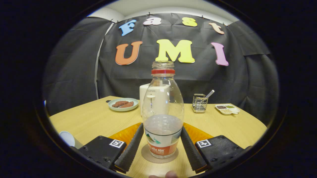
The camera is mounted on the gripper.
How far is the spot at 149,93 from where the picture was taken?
10.9 cm.
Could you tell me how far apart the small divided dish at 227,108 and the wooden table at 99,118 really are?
74.3 cm.
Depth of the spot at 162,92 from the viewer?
10.3 cm.
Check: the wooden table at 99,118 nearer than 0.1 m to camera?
No.
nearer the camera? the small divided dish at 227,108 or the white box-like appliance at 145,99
The white box-like appliance.
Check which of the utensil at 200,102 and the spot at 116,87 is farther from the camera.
The spot at 116,87.
